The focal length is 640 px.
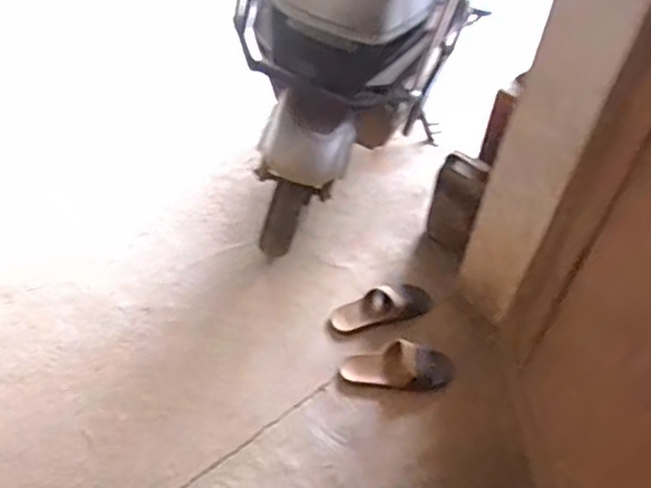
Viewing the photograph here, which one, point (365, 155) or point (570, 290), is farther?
point (365, 155)

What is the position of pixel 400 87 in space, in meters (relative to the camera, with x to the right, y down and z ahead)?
(0.158, -0.328, 1.345)

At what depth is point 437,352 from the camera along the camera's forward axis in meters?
1.507

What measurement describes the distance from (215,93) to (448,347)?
3.311ft

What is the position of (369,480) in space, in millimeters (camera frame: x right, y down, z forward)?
(91, 489, 1325)

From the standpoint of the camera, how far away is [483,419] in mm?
1471

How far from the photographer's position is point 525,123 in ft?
4.005

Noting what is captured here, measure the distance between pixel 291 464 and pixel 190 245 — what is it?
0.653 meters

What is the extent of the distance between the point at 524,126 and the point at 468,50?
645 millimetres

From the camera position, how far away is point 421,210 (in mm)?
1754

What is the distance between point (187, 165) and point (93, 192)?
270 mm

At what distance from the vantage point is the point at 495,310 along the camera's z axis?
1.532 metres

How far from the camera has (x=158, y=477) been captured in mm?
1298

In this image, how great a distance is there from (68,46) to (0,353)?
3.362 ft

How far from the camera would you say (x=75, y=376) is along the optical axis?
55.81 inches

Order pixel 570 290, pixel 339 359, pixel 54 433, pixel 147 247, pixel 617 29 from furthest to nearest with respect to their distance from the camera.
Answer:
pixel 147 247 → pixel 339 359 → pixel 54 433 → pixel 570 290 → pixel 617 29

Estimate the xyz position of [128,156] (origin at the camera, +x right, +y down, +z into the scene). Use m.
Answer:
(-0.566, -0.252, 1.849)

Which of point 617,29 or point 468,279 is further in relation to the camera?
point 468,279

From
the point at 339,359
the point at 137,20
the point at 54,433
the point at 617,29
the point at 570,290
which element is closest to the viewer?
the point at 617,29

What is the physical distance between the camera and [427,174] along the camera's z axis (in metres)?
1.828

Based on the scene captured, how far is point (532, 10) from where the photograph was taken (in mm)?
1568

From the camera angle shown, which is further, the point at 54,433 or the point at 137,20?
the point at 137,20

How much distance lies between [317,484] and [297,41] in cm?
92.0
